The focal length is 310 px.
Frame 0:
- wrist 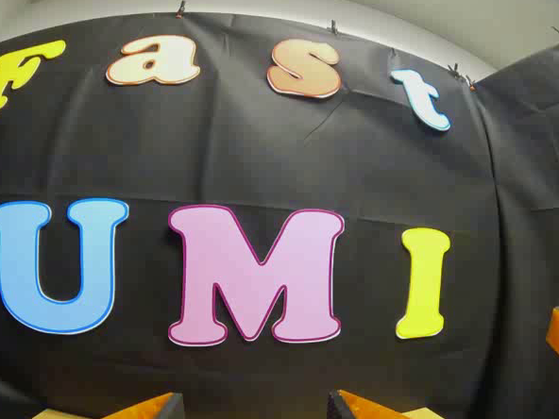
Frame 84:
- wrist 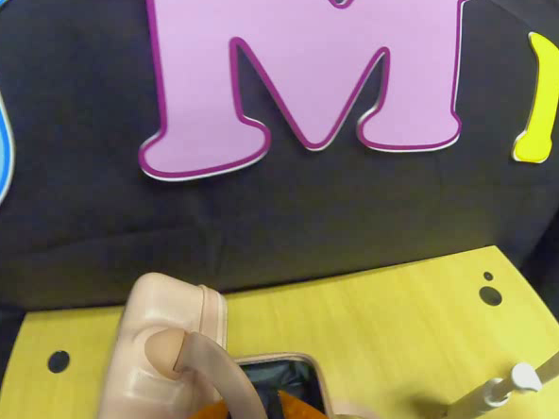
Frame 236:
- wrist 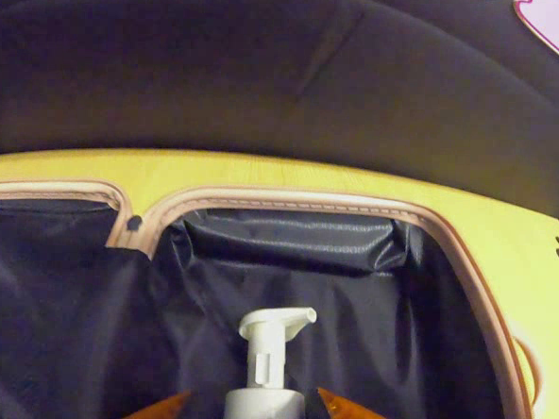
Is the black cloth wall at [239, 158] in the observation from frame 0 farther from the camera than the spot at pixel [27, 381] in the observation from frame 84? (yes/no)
Yes.
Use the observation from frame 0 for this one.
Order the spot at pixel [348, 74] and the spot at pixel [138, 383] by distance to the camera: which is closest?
spot at pixel [138, 383]
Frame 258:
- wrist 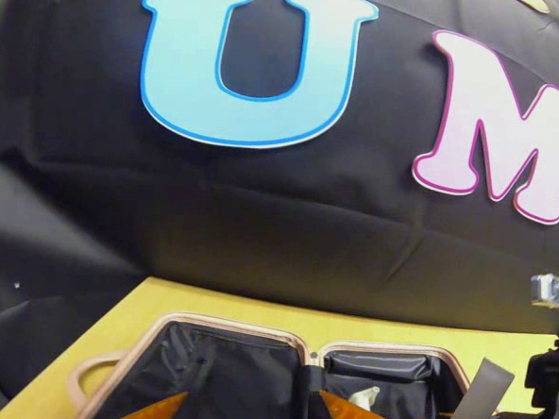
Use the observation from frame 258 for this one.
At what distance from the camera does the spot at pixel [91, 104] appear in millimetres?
375
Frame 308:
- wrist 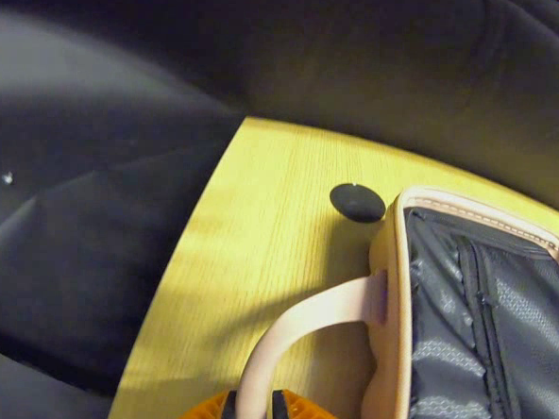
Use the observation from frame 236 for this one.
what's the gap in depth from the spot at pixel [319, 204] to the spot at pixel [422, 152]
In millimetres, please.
136
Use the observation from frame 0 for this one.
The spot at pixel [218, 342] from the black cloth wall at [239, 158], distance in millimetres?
456
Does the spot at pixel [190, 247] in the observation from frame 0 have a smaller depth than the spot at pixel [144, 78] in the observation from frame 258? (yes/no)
No.
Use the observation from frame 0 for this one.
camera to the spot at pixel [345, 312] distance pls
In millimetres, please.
631
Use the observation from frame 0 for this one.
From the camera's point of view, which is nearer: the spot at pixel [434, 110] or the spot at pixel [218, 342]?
spot at pixel [218, 342]
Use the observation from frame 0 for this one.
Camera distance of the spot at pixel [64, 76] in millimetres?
622
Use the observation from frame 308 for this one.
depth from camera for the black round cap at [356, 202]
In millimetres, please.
289
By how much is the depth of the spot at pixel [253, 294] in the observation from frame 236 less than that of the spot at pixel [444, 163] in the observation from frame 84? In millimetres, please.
136
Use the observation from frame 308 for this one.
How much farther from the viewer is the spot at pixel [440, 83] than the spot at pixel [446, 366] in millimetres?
110
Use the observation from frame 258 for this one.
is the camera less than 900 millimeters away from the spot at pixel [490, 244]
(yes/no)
Yes.
